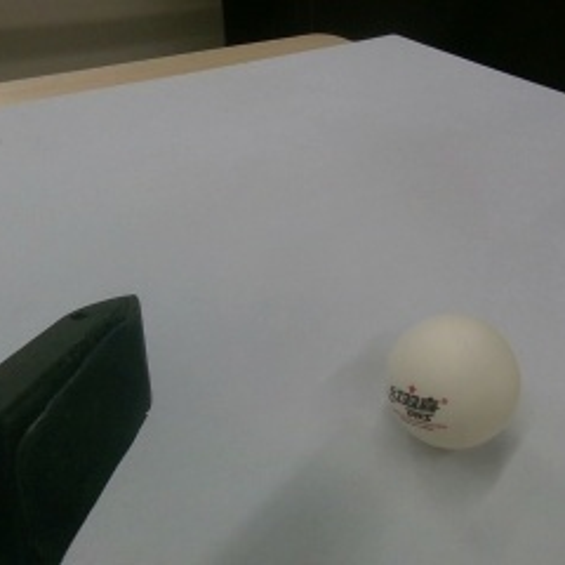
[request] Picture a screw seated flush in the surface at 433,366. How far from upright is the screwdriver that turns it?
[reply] Approximately 28°
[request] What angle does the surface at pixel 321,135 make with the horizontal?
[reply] Approximately 0°
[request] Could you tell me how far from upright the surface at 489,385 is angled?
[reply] Approximately 49°
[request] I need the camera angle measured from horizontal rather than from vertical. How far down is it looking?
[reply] Approximately 41°
